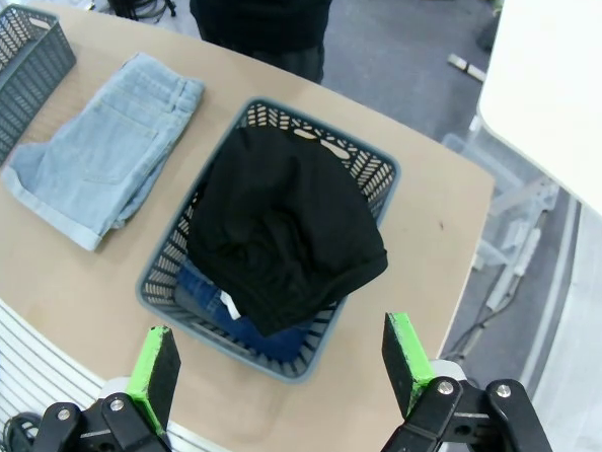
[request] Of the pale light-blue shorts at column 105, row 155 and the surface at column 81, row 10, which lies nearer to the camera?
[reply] pale light-blue shorts at column 105, row 155
